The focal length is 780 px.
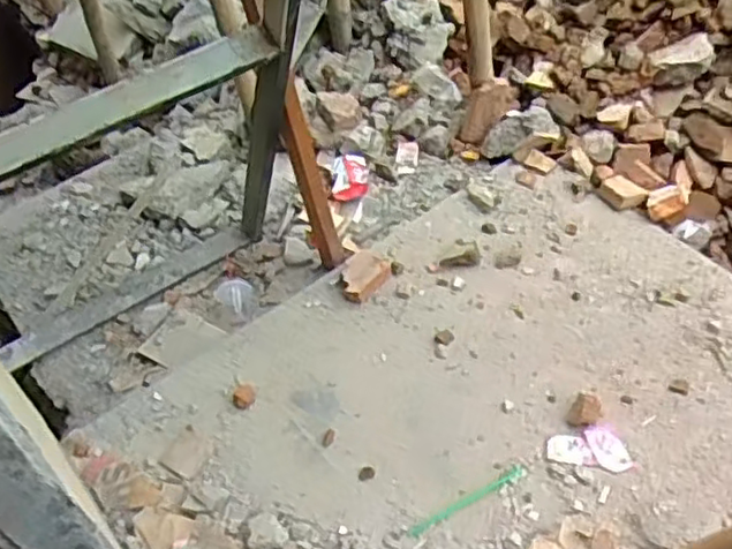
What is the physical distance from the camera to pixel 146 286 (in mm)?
2042

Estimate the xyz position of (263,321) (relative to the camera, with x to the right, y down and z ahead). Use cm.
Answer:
(-23.6, 10.7, 178.2)

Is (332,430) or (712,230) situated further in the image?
(712,230)

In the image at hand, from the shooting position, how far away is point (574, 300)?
181.7cm

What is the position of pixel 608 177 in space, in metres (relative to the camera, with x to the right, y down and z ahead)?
(0.638, -0.257, 2.046)

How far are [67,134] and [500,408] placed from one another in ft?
3.26

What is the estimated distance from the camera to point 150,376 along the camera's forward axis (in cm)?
186.0

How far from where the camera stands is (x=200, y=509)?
1.48m

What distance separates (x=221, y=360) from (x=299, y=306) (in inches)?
9.03

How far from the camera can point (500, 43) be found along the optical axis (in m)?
2.33

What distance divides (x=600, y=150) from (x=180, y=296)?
1194 mm

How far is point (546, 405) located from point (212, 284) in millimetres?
927

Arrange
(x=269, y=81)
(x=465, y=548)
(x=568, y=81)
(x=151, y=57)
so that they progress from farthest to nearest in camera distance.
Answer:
(x=151, y=57) → (x=568, y=81) → (x=269, y=81) → (x=465, y=548)

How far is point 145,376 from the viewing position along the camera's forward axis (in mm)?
1863

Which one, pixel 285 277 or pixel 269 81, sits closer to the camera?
pixel 269 81

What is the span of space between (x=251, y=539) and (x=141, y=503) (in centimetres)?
23.2

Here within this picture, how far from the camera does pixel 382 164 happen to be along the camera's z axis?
2220mm

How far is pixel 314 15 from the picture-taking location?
96.08 inches

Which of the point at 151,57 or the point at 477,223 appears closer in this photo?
the point at 477,223

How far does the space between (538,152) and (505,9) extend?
0.54 metres

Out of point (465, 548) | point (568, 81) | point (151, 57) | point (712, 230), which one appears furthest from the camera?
point (151, 57)

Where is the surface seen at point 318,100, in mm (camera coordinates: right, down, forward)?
(-139, -510, 2282)

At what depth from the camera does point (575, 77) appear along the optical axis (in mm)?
2240
